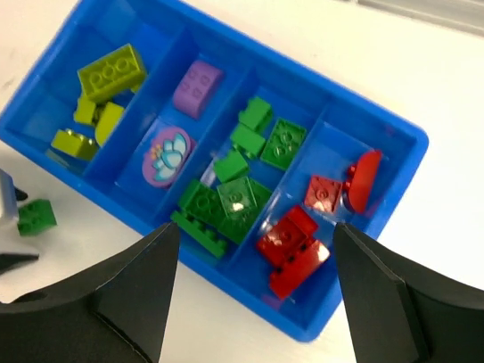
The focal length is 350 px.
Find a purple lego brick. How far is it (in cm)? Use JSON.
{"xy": [199, 83], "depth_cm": 37.3}
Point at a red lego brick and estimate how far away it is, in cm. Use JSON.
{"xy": [324, 192], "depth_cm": 34.5}
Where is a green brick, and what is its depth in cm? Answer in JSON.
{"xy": [286, 138], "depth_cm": 36.0}
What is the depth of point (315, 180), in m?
0.348
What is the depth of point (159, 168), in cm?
35.0
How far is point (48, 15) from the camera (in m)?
0.431
